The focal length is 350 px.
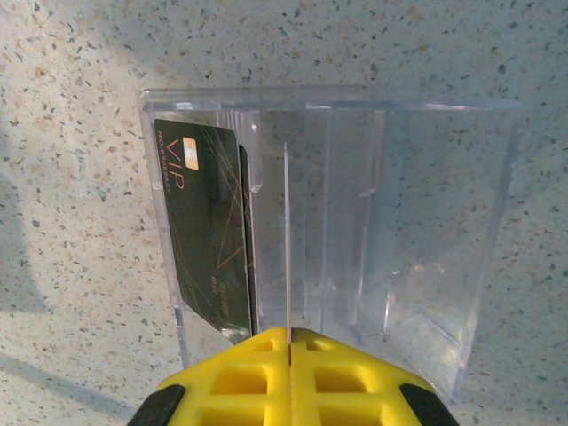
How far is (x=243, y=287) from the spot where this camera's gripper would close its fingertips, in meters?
0.056

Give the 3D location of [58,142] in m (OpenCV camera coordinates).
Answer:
(-0.098, -0.032, 0.148)

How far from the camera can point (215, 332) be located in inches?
7.32

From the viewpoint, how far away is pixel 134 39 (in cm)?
13.3

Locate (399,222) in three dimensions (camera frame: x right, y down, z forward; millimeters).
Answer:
(54, 3, 162)

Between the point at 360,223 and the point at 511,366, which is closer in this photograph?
the point at 360,223

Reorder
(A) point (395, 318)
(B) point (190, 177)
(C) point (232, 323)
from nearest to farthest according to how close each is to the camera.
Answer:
(B) point (190, 177), (C) point (232, 323), (A) point (395, 318)

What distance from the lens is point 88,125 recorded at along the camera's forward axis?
0.476 ft

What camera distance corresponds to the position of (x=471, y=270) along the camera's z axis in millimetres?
173

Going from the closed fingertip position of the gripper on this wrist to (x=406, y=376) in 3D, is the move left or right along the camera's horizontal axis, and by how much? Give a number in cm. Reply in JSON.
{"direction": "right", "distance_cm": 2.1}

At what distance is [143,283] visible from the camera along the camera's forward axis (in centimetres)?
17.5

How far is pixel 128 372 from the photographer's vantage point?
0.197m

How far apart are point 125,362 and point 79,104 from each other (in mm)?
139

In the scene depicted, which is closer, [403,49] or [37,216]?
[403,49]

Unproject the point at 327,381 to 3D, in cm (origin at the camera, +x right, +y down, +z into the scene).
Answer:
(0.9, 3.4, 7.1)

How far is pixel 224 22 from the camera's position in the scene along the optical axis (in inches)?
5.16

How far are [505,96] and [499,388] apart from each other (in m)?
0.168

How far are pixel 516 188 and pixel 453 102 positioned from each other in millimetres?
52

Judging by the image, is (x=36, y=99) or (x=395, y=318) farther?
(x=395, y=318)

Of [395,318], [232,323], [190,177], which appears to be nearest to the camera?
[190,177]

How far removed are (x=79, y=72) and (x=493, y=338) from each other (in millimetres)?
240

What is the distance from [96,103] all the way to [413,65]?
129 mm

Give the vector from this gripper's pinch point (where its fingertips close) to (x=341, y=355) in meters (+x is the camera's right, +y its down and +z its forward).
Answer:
(0.010, -0.005, -0.020)

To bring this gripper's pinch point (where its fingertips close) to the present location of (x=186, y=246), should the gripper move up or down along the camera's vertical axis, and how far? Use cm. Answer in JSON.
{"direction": "up", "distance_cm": 2.2}

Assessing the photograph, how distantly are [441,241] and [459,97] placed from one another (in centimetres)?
6.6

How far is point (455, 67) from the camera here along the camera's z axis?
0.138 meters

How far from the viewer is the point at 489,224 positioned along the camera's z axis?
0.164m
